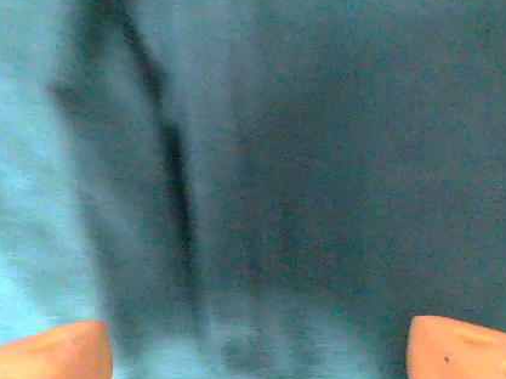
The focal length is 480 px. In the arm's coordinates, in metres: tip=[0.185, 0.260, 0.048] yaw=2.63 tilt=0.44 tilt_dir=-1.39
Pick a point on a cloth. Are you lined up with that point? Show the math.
Cloth: pixel (323, 111)
Going straight down, the gripper lands at: (296, 278)
Offset right in the picture ~ 0.007 m
Offset up in the picture ~ 0.045 m
Picture right, in the arm's axes = (cos(yaw), sin(yaw)) = (cos(2.63), sin(2.63)) = (-0.872, 0.490)
Picture up, in the arm's axes = (-sin(yaw), cos(yaw)) = (-0.490, -0.872)
Move = offset right * picture right + offset up * picture up = 0.007 * (-0.872, 0.490) + 0.045 * (-0.490, -0.872) = (-0.028, -0.036) m
Target = tip + move = (0.185, 0.260) + (-0.028, -0.036) = (0.157, 0.224) m
Length of the move = sqrt((-0.028)**2 + (-0.036)**2) = 0.046 m
Lined up (within 0.02 m)? 0.046 >= 0.02, so no
